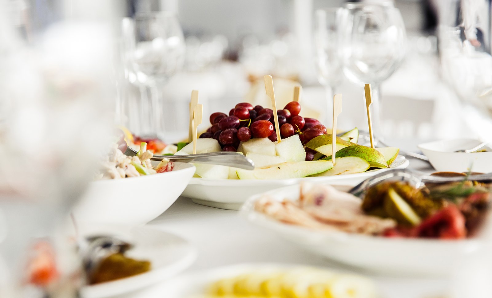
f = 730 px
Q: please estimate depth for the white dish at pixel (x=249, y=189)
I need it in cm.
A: 82.6 centimetres
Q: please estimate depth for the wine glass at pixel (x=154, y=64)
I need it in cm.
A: 136.8 centimetres
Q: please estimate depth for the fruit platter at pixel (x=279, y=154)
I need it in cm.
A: 90.5 centimetres
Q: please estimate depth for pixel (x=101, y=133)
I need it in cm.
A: 57.1 centimetres
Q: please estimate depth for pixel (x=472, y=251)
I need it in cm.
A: 60.3 centimetres
